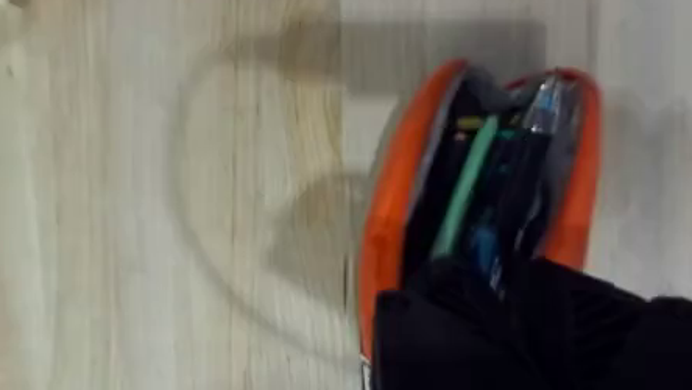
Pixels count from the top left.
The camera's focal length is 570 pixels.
### What distance is pixel (189, 343) from the camera at?
[1] 475 millimetres [2] 338 millimetres
2

### Depth reading at pixel (365, 64)?
[1] 509 millimetres [2] 315 millimetres
2

### Is the camera more than 200 millimetres away from pixel (180, 272)?
[1] No [2] Yes
2

### I'd like to know the distance between pixel (88, 120) and pixel (365, 64).
[1] 552 millimetres [2] 300 millimetres [3] 1015 millimetres [4] 163 millimetres
4

